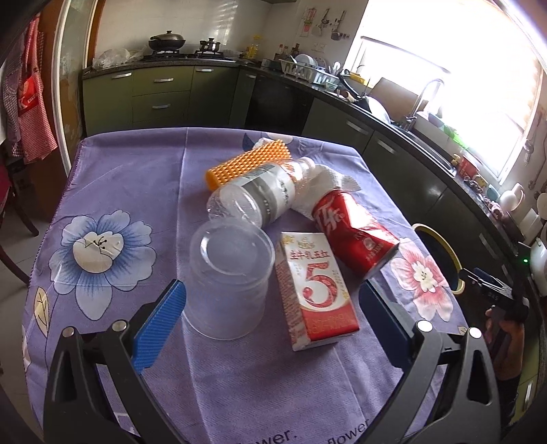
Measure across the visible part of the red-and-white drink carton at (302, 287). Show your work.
Physical span ≈ 6.2 cm
Edge pixels: (280, 293), (342, 279)
Span in pixels = √((342 − 280)² + (293 − 279)²) = 64 px
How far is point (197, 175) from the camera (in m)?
0.303
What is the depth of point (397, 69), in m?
1.039
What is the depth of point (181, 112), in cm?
143.6
